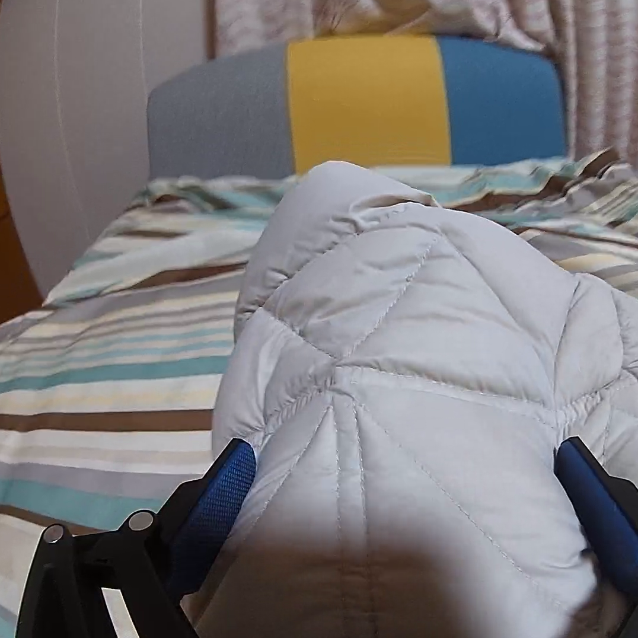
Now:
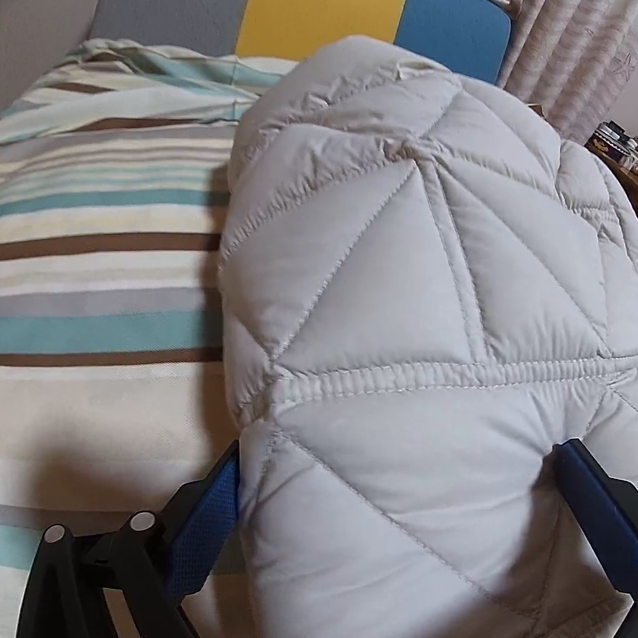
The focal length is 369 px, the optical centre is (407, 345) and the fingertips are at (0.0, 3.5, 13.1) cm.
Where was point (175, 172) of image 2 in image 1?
[212, 336]
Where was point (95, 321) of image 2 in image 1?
[130, 504]
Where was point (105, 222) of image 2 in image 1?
[146, 398]
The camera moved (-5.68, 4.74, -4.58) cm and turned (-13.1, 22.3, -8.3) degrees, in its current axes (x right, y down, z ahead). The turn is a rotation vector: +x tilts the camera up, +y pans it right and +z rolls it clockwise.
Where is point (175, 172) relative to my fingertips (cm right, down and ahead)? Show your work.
Same point in image 1: (212, 336)
Lens distortion: too large to triangulate
Depth by eye ≈ 22.4 cm
Right of the camera ≈ -18.3 cm
Down from the camera ≈ -13.6 cm
From the fingertips = (right, down, depth) - fingertips = (-18.3, -13.6, 22.4) - (0.0, 3.5, 13.1) = (-18.3, -17.1, 9.3) cm
Is that point where the fingertips would close? no
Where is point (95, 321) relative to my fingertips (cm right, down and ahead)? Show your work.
Same point in image 1: (130, 504)
Lens distortion: too large to triangulate
Depth by eye ≈ 13.8 cm
Right of the camera ≈ -16.1 cm
Down from the camera ≈ -1.2 cm
From the fingertips = (right, down, depth) - fingertips = (-16.1, -1.2, 13.8) - (0.0, 3.5, 13.1) = (-16.1, -4.7, 0.7) cm
Is that point where the fingertips would close? no
